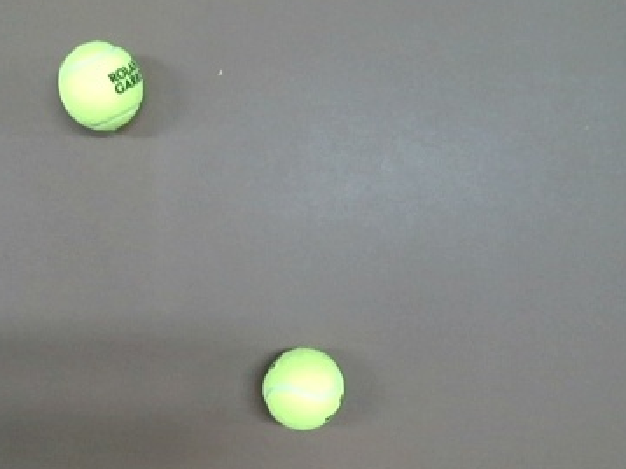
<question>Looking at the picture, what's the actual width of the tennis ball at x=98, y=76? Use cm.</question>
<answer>6.6 cm wide.</answer>
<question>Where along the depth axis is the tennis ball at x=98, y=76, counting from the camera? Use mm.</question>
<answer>Looks like 521 mm.</answer>
